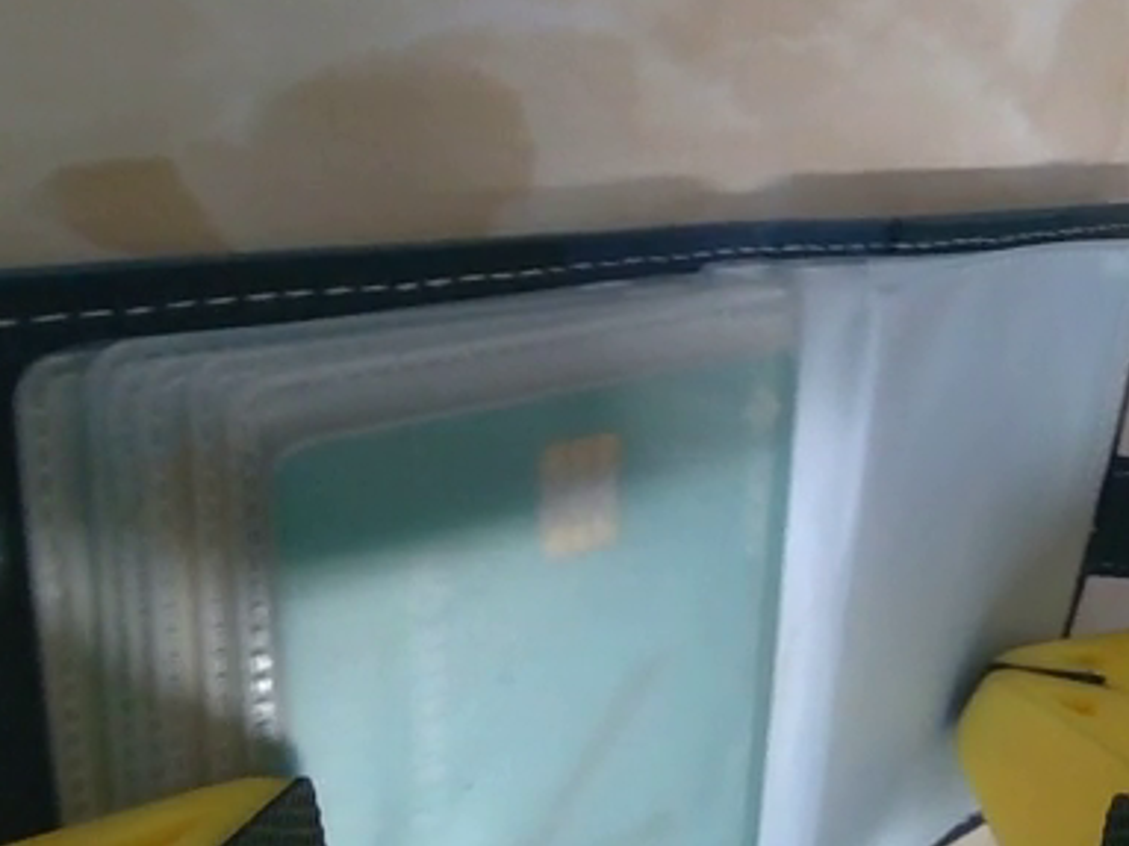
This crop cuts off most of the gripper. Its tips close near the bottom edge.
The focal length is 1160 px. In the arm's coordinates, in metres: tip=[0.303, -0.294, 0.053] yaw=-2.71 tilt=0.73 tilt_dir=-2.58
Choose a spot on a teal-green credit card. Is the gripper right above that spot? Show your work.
Teal-green credit card: pixel (532, 708)
Spot straight below the gripper: (546, 712)
Error right in the picture ≈ -0.001 m
Error up in the picture ≈ 0.000 m
Picture right, in the arm's axes = (cos(yaw), sin(yaw)) = (cos(-2.71), sin(-2.71)) = (-0.908, -0.418)
Picture up, in the arm's axes = (-sin(yaw), cos(yaw)) = (0.418, -0.908)
Move = error right · picture right + error up · picture up = -0.001 · (-0.908, -0.418) + 0.000 · (0.418, -0.908) = (0.001, 0.000) m
Target = tip + move = (0.303, -0.294) + (0.001, 0.000) = (0.304, -0.294) m
Distance to move = √(0.001² + 0.000²) = 0.001 m
Lined up (within 0.02 m)? 0.001 < 0.02, so yes
